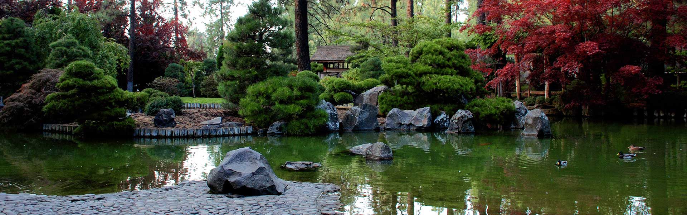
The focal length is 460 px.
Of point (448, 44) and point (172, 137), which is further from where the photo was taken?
point (448, 44)

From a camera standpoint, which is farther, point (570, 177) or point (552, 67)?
point (552, 67)

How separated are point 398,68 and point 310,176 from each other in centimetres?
843

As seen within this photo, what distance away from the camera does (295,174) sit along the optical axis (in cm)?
669

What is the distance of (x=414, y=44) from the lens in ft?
71.4

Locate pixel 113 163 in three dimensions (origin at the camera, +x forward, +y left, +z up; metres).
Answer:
(7.58, 3.76, -0.91)

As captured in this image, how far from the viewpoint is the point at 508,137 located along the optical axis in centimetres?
1121

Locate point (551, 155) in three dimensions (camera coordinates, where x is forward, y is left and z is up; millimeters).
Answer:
(8391, -3750, -862)

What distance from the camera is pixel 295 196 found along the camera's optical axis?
5.15m

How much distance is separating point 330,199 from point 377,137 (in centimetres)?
662

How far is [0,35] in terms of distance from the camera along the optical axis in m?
15.3

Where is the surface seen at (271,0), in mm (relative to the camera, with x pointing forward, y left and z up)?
(14969, 2333, 3428)

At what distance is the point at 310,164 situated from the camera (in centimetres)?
723

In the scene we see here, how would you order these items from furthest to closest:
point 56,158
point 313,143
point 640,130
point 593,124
point 593,124 → point 640,130 → point 313,143 → point 56,158

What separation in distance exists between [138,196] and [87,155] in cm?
412

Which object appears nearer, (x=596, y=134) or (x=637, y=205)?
(x=637, y=205)

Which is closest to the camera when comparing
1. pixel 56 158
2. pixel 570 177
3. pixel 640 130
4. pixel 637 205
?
pixel 637 205

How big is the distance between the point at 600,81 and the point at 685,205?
1303 centimetres

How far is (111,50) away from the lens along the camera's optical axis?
1822 cm

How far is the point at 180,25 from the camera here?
28.6 m

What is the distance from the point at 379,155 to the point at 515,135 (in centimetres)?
517

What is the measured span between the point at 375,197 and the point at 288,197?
100cm

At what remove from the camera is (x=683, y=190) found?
560 cm
